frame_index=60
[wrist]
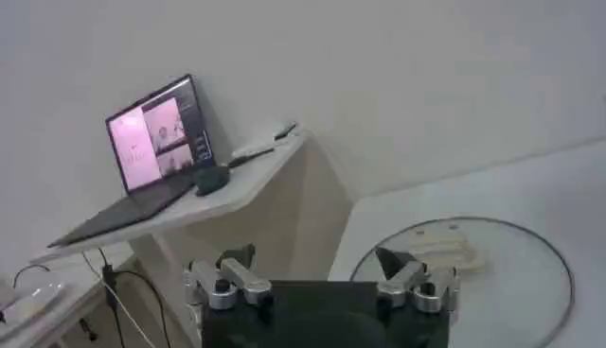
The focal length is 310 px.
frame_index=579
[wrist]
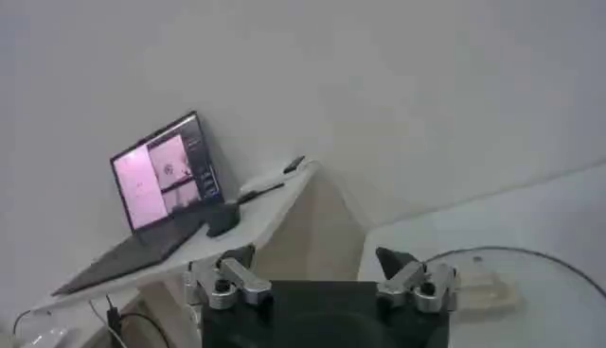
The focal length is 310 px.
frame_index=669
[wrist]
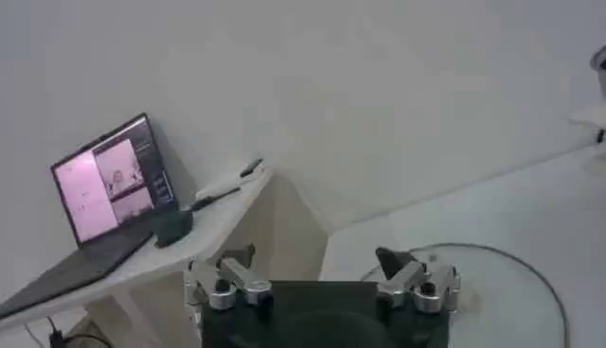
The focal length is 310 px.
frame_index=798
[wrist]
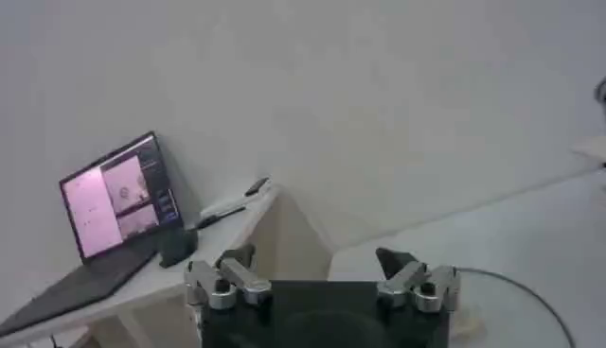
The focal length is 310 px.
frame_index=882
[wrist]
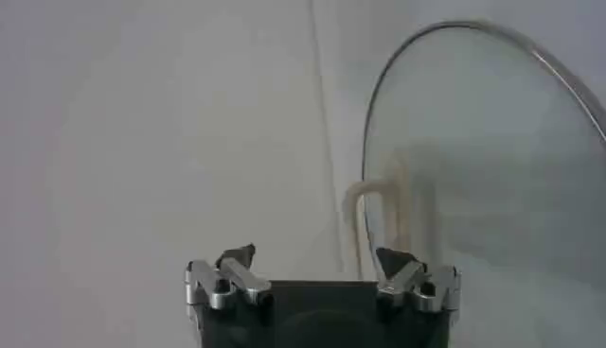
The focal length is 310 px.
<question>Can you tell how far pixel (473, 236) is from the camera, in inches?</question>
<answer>approximately 7.9 in</answer>
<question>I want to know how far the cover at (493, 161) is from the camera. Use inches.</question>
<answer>approximately 6.9 in</answer>
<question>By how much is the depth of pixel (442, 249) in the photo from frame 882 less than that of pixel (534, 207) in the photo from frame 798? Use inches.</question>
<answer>13.6 in</answer>
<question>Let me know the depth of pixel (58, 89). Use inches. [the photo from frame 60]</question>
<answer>approximately 40.3 in</answer>
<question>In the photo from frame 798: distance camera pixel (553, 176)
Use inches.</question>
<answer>approximately 24.5 in</answer>
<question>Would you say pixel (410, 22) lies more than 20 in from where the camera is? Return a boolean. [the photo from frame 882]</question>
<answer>false</answer>
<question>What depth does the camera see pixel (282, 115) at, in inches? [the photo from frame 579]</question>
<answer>approximately 30.4 in</answer>
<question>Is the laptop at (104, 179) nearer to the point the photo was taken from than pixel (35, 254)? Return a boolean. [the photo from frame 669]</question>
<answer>true</answer>
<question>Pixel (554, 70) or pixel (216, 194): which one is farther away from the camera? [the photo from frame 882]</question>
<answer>pixel (216, 194)</answer>
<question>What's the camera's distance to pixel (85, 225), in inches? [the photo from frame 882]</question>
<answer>approximately 21.2 in</answer>
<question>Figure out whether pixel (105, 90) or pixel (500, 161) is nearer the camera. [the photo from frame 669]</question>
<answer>pixel (500, 161)</answer>
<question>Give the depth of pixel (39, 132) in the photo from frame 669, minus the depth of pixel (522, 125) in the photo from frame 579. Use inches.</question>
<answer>10.4 in</answer>
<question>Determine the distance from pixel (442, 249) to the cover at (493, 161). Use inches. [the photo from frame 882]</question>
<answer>approximately 3.4 in</answer>
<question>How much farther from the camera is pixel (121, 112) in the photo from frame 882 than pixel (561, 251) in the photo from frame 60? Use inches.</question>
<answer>5.0 in</answer>
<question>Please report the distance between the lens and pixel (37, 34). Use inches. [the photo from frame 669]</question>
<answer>approximately 31.2 in</answer>
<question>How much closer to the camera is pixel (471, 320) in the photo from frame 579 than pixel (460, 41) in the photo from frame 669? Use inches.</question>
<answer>7.1 in</answer>
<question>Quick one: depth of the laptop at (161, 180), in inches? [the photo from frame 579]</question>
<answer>approximately 35.7 in</answer>
